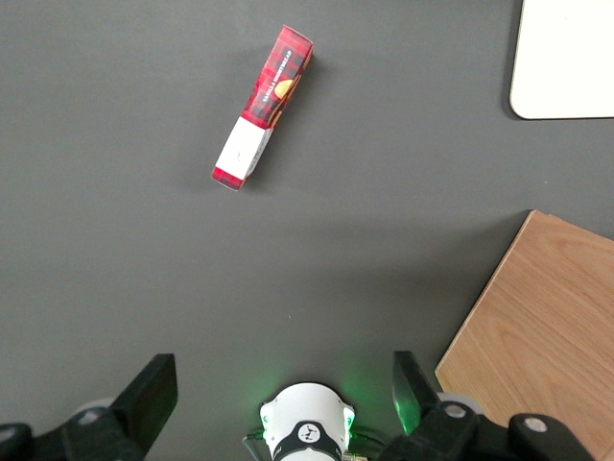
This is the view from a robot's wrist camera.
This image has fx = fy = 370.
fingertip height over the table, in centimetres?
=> about 45.9 cm
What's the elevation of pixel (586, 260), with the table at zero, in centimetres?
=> about 15.5 cm
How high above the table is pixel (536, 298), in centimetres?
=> about 12.3 cm
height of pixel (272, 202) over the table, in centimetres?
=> about 0.0 cm
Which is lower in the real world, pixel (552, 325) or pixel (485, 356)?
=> pixel (485, 356)
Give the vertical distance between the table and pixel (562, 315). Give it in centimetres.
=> about 17.6 cm
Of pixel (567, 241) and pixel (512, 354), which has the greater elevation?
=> pixel (512, 354)
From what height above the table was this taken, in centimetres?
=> about 59.8 cm
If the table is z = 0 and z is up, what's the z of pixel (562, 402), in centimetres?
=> about 24.6 cm
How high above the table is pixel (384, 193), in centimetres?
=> about 0.0 cm
